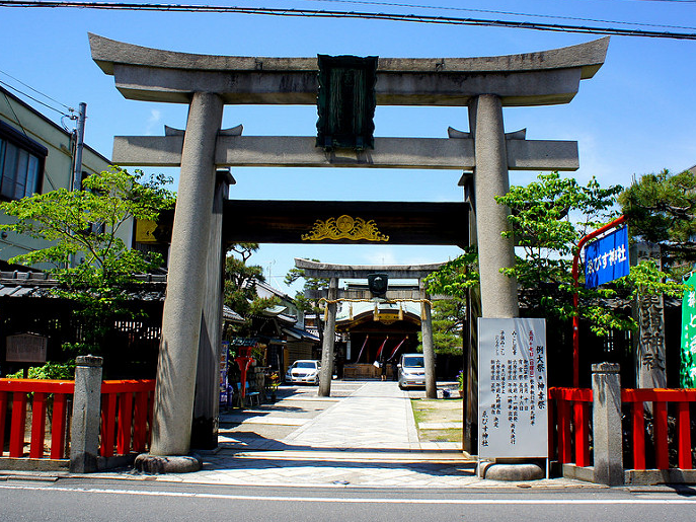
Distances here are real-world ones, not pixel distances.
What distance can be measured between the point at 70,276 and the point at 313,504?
21.4 ft

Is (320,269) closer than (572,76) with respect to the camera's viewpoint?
No

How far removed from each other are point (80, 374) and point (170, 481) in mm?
2000

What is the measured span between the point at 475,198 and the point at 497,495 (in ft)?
15.4

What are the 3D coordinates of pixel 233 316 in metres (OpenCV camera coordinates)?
(-3.38, 1.64, 16.93)

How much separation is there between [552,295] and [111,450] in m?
7.31

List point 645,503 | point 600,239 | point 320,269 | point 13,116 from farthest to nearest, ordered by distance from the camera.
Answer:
point 320,269 > point 13,116 > point 600,239 > point 645,503

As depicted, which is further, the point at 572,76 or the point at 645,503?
the point at 572,76

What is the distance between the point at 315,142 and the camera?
383 inches

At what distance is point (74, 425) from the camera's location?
812 cm

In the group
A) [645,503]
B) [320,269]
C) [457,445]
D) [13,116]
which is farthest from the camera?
[320,269]

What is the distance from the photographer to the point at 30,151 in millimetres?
19442

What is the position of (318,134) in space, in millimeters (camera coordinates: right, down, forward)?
(-494, -2128, 9632)

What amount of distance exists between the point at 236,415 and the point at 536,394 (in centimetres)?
1032

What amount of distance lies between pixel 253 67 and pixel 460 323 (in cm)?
2057

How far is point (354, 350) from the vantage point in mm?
43641

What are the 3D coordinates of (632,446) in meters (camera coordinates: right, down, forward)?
(4.07, 2.65, 8.25)

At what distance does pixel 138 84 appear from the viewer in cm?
971

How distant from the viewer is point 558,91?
9.52m

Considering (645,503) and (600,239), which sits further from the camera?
(600,239)

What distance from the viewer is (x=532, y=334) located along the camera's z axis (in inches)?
337

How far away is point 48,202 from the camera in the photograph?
34.3ft

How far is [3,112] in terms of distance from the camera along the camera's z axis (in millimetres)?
18169
